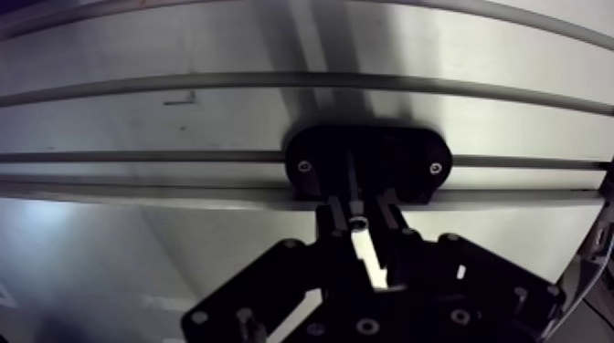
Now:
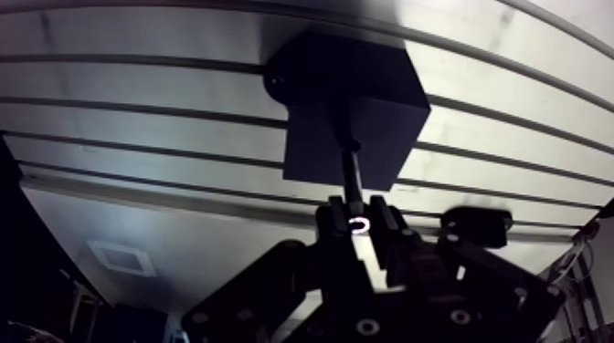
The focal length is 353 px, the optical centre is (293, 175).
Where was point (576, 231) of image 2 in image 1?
[602, 175]
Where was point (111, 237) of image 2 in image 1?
out of view
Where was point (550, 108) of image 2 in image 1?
out of view
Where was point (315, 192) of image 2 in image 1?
[68, 136]
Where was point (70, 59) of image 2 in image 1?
out of view
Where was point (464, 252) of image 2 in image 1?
on the gripper
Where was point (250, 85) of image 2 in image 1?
out of view
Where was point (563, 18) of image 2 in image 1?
out of view
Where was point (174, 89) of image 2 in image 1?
out of view
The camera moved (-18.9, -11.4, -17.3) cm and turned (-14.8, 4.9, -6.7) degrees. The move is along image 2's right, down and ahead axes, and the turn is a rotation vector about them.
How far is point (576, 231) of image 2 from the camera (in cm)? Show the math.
Same point in image 1: (602, 175)
Lens distortion: too large to triangulate
Depth by eye ≈ 40.6 cm
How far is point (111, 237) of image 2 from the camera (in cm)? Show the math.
Same point in image 1: out of view, so can't triangulate
Depth by eye ≈ 42.1 cm
